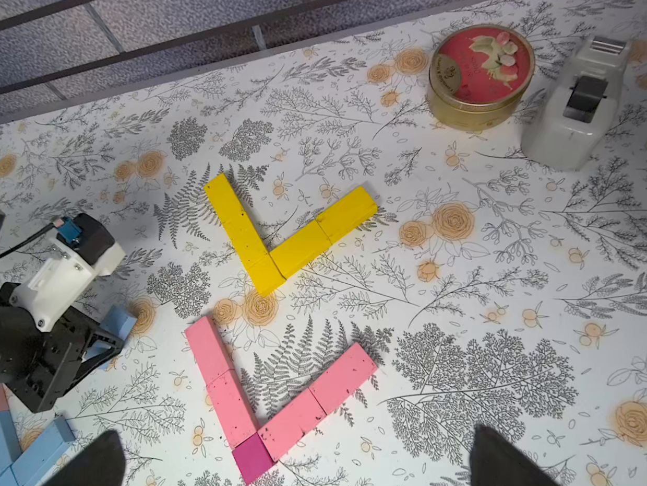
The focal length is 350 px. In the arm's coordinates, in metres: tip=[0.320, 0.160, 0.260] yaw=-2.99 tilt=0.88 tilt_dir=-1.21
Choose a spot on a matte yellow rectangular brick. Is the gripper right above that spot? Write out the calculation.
Matte yellow rectangular brick: at (307, 244)
Where the gripper would land: (363, 417)
Error right in the picture: about -0.048 m
Error up in the picture: about 0.157 m
Picture right, in the arm's axes = (cos(yaw), sin(yaw)) = (cos(-2.99), sin(-2.99)) = (-0.989, -0.151)
Picture up, in the arm's axes = (-sin(yaw), cos(yaw)) = (0.151, -0.989)
Move = error right * picture right + error up * picture up = -0.048 * (-0.989, -0.151) + 0.157 * (0.151, -0.989) = (0.071, -0.148) m
New position = tip + move = (0.320, 0.160) + (0.071, -0.148) = (0.391, 0.012) m
Distance to move = sqrt(0.071^2 + (-0.148)^2) = 0.164 m
Lined up (within 0.02 m)? 0.164 >= 0.02, so no
